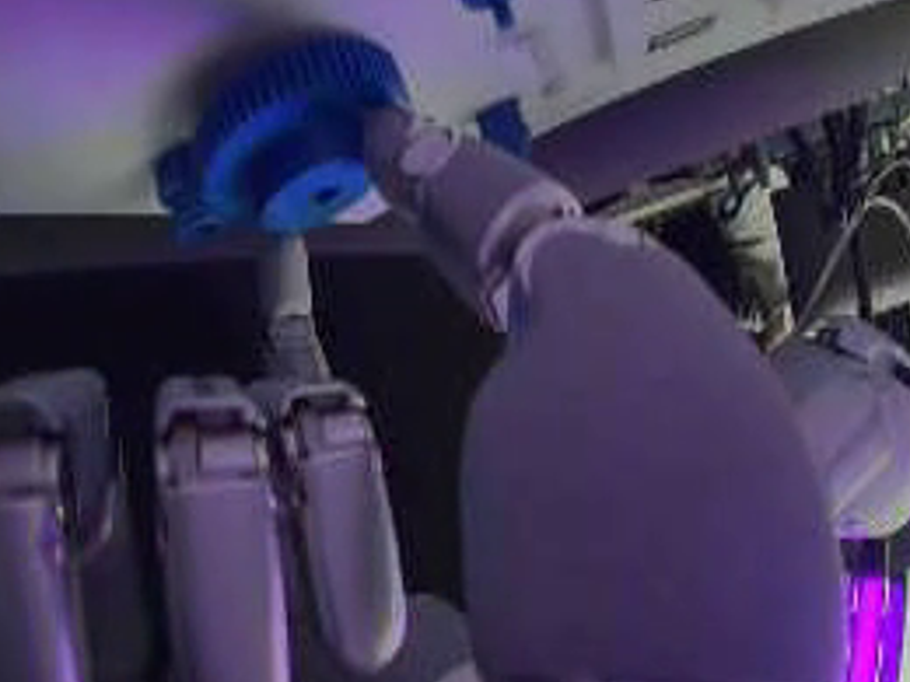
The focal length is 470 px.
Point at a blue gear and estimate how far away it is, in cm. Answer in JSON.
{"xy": [278, 148], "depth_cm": 11.2}
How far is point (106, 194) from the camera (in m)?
0.13
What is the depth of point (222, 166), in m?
0.11
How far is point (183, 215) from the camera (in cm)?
12.7
